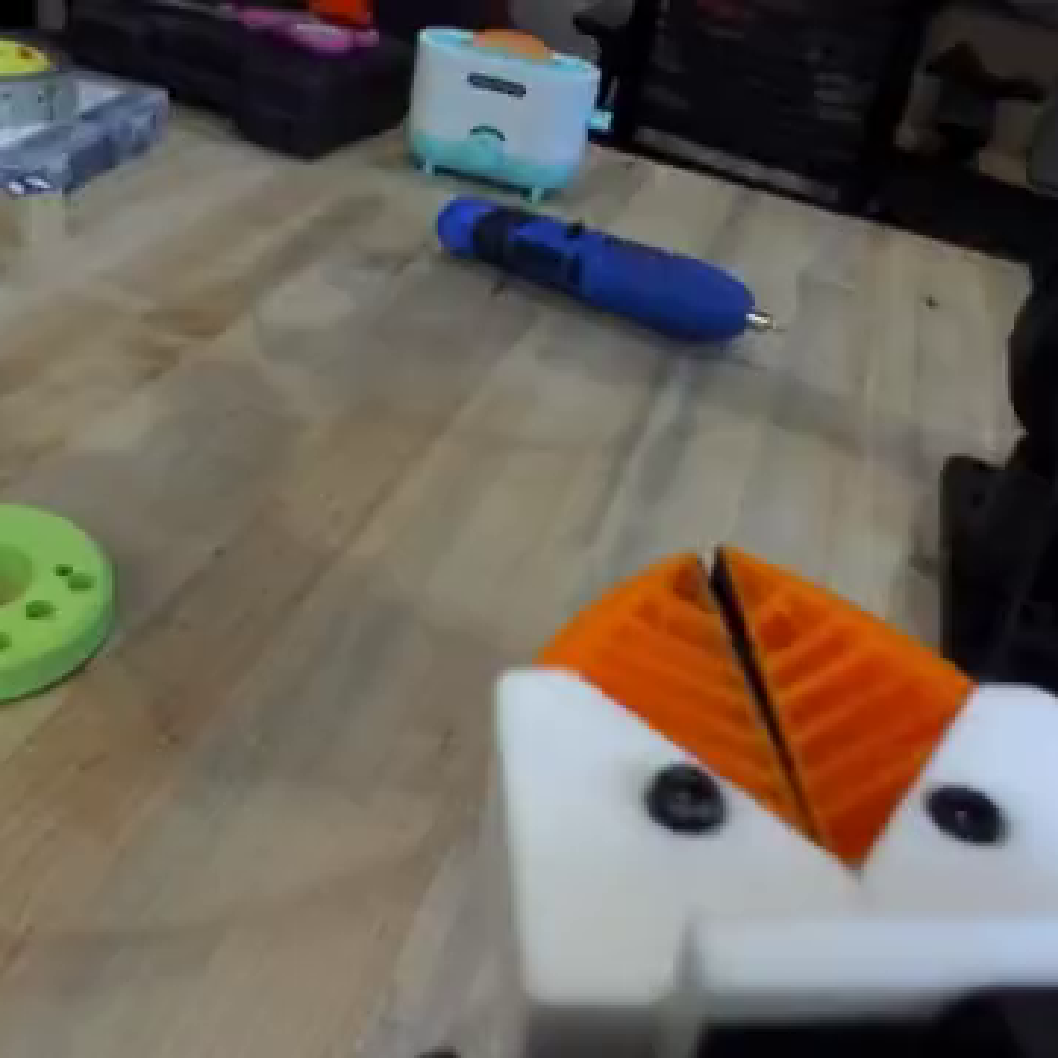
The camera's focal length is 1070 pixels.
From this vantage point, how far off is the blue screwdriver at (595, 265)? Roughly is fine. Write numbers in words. Sixty-five centimetres
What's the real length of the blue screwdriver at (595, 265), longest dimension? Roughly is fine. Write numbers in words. Twenty-one centimetres
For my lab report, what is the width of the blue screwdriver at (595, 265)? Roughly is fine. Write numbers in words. Four centimetres
